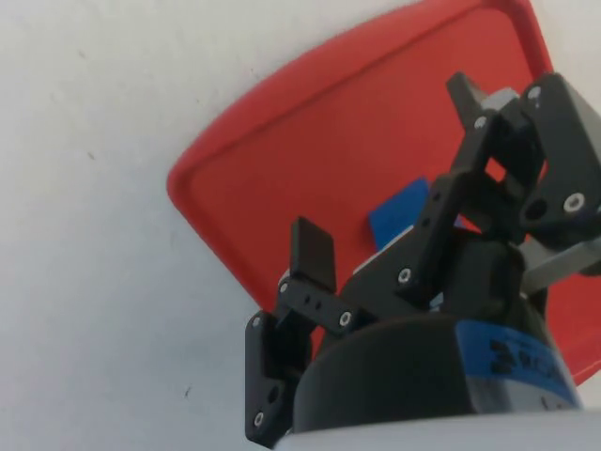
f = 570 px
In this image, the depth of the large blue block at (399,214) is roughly 40 cm.
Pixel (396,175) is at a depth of 41 cm.
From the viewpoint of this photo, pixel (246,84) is 36 cm away.
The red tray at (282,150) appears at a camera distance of 39 cm.
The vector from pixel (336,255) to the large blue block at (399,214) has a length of 7 cm.
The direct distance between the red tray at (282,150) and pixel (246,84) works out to 5 cm.
